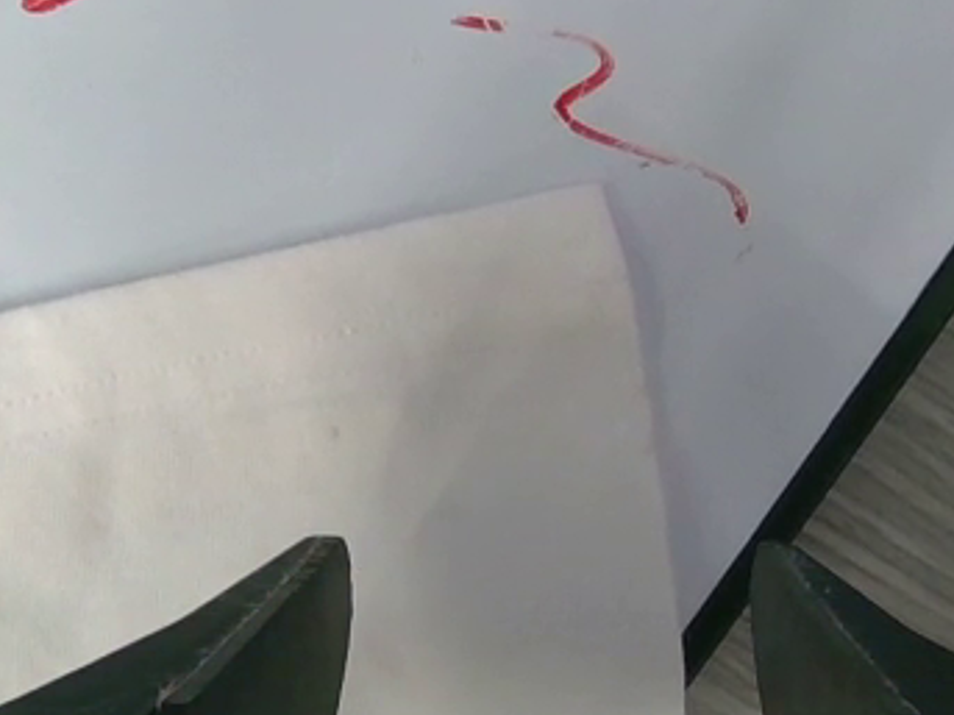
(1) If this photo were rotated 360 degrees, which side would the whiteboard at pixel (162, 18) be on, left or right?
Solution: Left.
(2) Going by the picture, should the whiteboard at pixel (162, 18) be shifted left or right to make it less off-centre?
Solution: Right.
